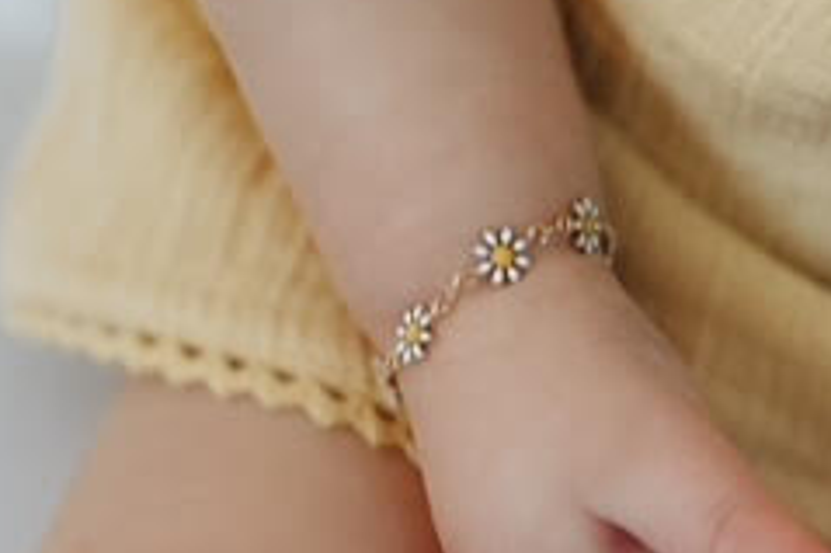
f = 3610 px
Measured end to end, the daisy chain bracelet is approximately 0.04 metres.
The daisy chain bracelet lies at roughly 0.52 metres from the camera.
